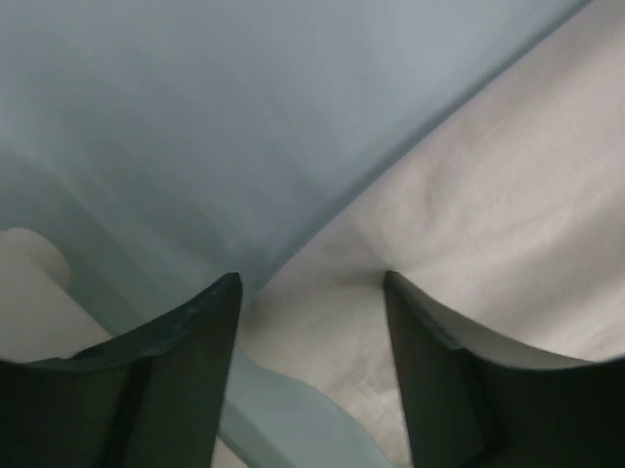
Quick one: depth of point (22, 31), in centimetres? 12 cm
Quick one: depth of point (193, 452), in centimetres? 9 cm
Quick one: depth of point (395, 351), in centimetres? 13 cm
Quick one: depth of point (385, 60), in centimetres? 12 cm
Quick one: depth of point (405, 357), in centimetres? 11 cm
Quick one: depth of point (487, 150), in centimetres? 12 cm
